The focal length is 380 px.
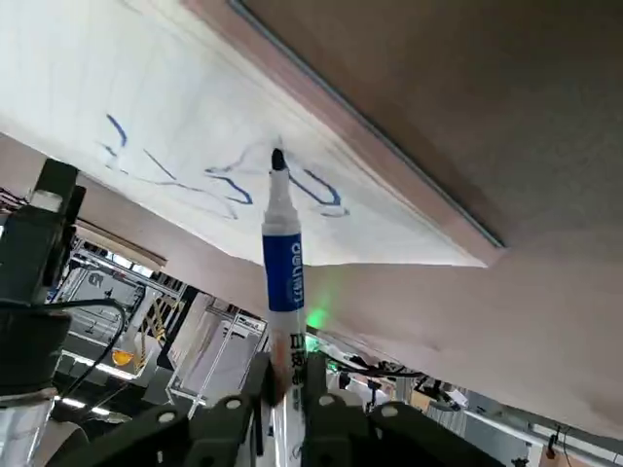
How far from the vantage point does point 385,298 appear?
0.312m

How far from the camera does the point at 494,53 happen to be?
0.250 ft

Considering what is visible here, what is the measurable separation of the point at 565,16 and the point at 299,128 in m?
0.068

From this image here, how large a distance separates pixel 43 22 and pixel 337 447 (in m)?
0.145

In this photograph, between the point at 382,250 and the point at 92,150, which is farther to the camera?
the point at 92,150

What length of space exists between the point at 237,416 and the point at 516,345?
252mm

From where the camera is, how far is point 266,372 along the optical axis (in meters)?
0.134

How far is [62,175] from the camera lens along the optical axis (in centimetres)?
27.1

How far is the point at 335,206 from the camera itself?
0.154m

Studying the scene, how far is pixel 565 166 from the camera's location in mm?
97

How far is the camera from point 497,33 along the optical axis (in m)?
0.072

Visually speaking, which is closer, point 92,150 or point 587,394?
point 92,150

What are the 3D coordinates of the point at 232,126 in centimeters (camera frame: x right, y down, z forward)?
(-2.7, -3.6, 12.6)

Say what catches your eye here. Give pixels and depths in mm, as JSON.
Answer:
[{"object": "marker", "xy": [283, 263], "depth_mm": 125}]

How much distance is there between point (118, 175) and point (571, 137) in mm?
248

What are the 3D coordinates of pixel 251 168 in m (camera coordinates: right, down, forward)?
(-0.024, -0.027, 0.150)

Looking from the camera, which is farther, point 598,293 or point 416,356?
point 416,356

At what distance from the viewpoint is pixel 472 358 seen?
1.315 feet
